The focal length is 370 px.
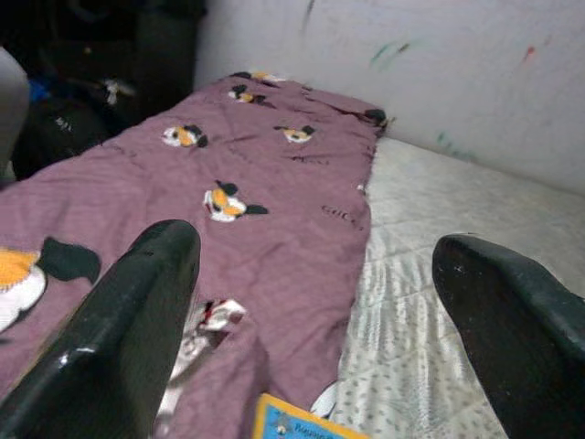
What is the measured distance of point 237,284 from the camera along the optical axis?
55.8 cm

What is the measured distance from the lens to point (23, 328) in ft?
1.391

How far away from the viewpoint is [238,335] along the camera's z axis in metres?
0.397

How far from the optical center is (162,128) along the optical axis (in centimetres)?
96.9

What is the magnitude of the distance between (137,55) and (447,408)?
117.3 centimetres

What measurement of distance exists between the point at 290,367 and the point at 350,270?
23.5 cm

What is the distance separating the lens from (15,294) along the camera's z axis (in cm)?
46.2

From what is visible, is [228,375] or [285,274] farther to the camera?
[285,274]

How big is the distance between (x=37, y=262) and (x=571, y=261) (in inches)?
43.16

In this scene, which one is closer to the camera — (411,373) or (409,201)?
(411,373)

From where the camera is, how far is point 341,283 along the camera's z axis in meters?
0.603

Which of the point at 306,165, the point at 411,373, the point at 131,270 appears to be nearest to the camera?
the point at 131,270

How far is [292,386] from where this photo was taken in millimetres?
441

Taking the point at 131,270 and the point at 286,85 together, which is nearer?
the point at 131,270

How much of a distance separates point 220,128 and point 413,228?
22.75 inches

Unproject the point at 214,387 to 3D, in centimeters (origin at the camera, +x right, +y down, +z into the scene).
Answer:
(-7.5, 15.5, 34.8)

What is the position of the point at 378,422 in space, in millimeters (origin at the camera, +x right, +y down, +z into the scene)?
(102, 243, 450)

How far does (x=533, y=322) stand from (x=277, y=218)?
2.210 ft

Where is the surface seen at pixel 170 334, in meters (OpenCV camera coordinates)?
(-0.027, 0.024, 0.080)

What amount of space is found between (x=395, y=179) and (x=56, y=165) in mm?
831

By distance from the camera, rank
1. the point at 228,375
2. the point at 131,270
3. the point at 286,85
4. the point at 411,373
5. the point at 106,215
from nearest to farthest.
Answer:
the point at 131,270, the point at 228,375, the point at 411,373, the point at 106,215, the point at 286,85

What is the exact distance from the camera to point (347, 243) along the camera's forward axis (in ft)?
2.329

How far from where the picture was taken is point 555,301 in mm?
64
